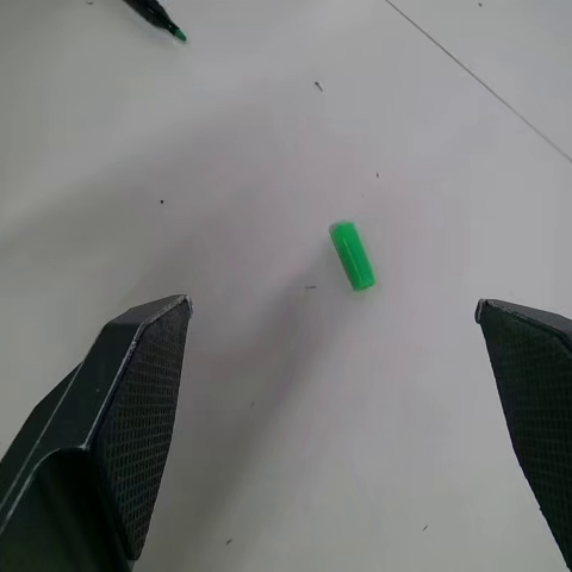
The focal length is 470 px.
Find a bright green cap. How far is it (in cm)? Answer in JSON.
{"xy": [343, 232], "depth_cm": 20.0}
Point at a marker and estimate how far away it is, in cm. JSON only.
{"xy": [155, 18], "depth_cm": 22.8}
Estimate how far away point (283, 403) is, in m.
0.176
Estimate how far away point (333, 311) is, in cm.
19.9
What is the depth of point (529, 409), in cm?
8.0
